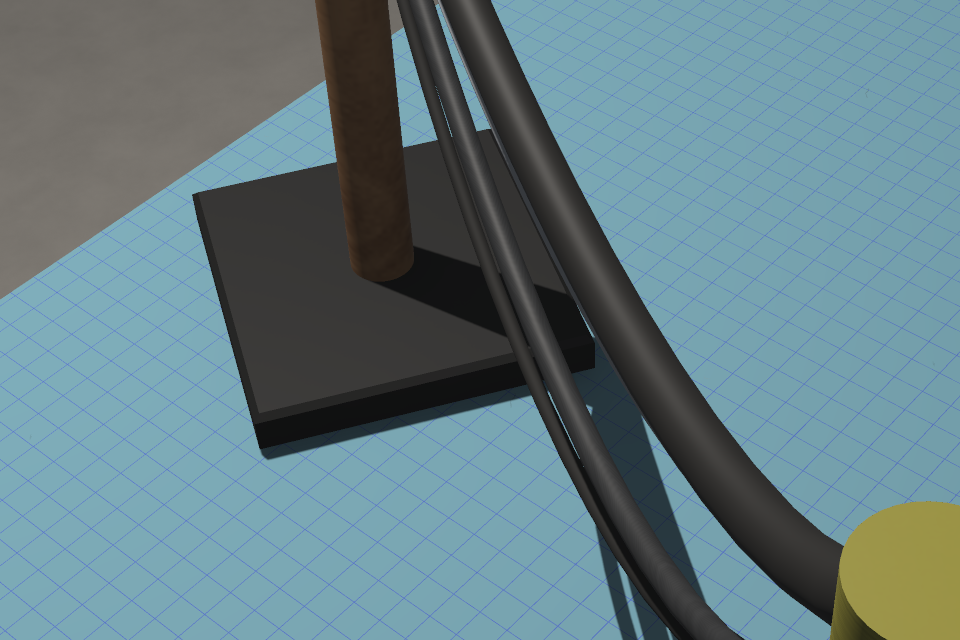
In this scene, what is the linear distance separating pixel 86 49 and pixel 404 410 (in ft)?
4.825

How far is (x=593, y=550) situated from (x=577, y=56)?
0.235m

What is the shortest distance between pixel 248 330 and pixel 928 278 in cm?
21.6

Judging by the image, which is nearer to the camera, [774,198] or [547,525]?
[547,525]

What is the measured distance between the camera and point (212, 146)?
1.810 m

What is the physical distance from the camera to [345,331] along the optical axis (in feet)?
1.858

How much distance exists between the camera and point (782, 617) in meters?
0.499

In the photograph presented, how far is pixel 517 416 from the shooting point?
1.829 feet

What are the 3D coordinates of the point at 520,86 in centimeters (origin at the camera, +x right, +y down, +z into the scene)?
(0.7, -4.3, 34.2)

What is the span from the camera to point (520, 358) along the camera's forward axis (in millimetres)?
389

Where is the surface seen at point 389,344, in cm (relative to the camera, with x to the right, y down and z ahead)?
(-2.7, 0.7, 56.1)

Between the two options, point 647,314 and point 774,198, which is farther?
point 774,198

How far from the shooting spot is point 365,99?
533 millimetres

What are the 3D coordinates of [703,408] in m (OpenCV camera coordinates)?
(0.033, 0.013, 0.272)

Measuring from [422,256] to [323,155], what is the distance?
83 mm

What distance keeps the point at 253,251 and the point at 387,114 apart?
8.1cm

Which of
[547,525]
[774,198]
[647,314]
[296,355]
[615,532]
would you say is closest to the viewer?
[647,314]

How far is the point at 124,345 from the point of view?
58.9 centimetres

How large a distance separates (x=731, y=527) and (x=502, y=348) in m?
0.311

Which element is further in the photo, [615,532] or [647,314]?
[615,532]

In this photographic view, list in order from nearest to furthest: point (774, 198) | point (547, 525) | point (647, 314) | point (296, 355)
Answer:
point (647, 314), point (547, 525), point (296, 355), point (774, 198)

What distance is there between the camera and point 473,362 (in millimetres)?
554

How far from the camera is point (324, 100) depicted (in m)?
0.677
